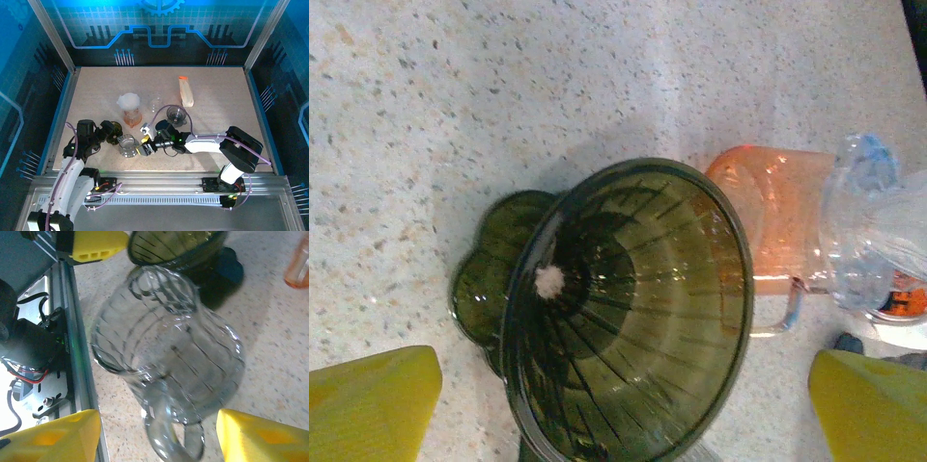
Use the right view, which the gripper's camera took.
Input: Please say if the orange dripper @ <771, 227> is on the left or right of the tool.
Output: right
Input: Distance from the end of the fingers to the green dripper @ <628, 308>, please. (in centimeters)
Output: 8.7cm
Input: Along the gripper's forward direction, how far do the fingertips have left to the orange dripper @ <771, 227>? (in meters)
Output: 0.120m
